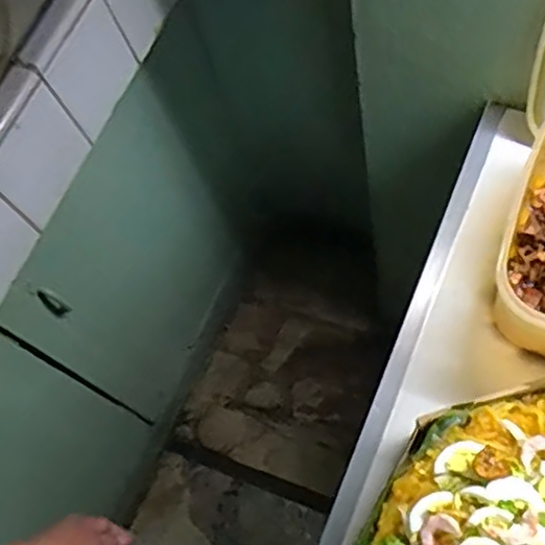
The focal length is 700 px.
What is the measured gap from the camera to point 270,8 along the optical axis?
1122 mm

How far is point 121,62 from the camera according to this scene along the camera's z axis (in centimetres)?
79.1

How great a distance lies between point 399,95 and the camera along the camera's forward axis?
78.0 cm

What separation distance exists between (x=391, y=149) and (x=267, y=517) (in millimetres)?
736

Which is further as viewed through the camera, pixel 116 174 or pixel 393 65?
pixel 116 174

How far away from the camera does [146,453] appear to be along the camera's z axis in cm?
133.2

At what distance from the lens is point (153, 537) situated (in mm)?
1289

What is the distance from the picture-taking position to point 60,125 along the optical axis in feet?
2.42

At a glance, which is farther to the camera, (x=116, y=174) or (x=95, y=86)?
(x=116, y=174)

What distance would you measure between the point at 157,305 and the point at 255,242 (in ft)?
0.95

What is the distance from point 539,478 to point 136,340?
30.71 inches

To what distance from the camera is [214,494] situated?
129.4 centimetres

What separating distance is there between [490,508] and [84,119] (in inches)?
21.62

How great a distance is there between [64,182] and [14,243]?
0.276 feet

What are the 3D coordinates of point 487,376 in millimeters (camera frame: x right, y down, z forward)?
(189, 92, 591)

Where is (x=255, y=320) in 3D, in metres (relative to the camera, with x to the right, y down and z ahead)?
(-0.030, 0.101, 1.439)

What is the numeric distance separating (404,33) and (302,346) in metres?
0.80

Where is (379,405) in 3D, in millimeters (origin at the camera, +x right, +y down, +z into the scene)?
(94, 117, 597)

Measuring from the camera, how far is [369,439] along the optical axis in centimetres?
58.8

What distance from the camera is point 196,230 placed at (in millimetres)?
1185
